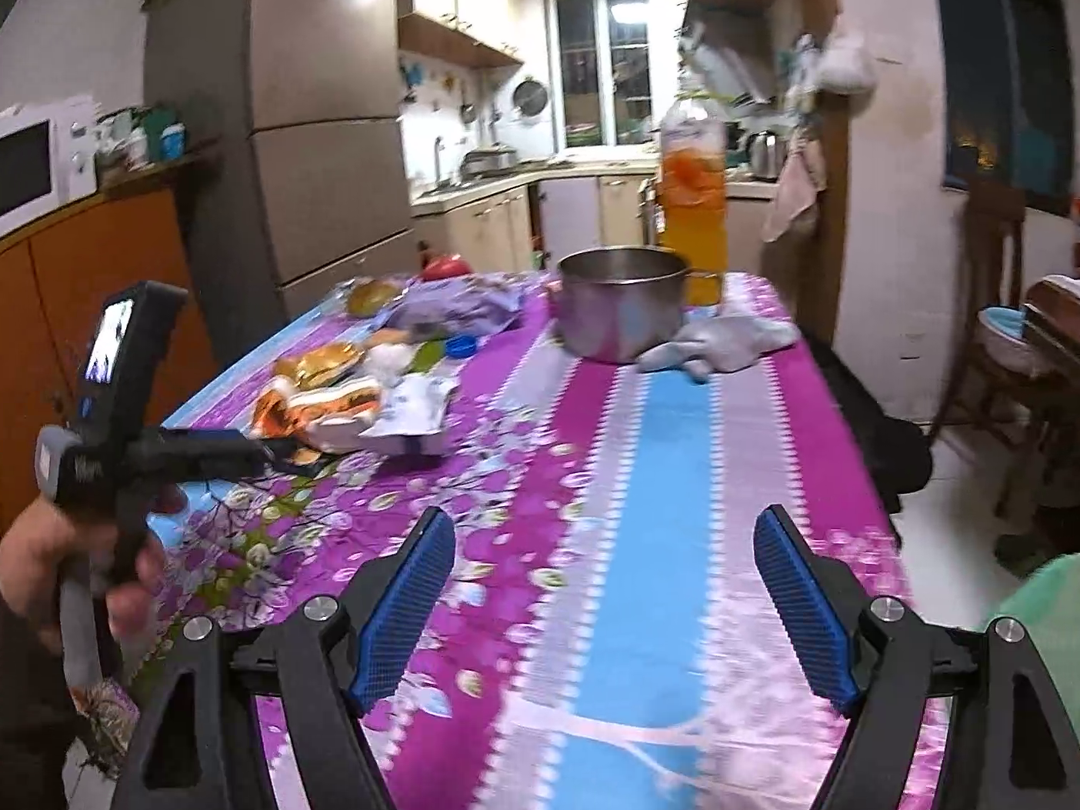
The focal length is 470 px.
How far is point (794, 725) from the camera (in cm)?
15.8
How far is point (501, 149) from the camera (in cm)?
281.5
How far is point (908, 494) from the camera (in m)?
1.24
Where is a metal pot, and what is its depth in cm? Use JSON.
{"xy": [621, 297], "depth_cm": 43.2}
